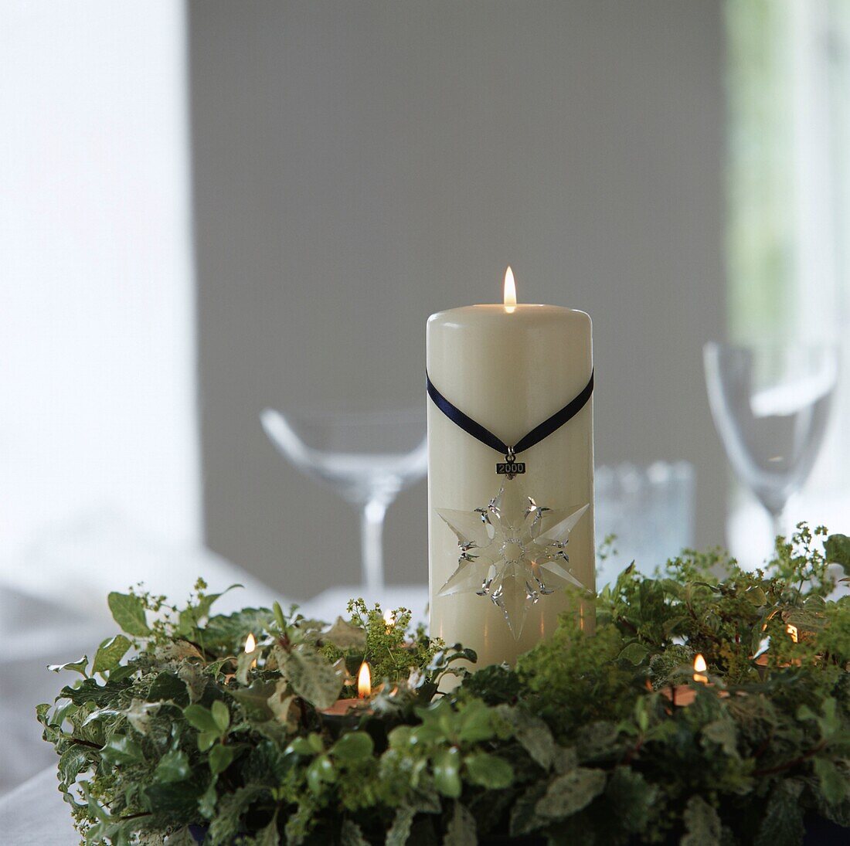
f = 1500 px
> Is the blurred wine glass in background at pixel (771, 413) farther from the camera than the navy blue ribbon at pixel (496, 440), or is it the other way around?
blurred wine glass in background
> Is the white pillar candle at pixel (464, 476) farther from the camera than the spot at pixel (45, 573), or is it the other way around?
spot at pixel (45, 573)
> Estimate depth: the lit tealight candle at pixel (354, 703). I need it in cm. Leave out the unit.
58.0
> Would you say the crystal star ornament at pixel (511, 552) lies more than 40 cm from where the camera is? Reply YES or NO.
YES.
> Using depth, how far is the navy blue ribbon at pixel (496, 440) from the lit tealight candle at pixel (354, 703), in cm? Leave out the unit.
13.9
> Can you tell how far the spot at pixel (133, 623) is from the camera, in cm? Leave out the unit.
66.8
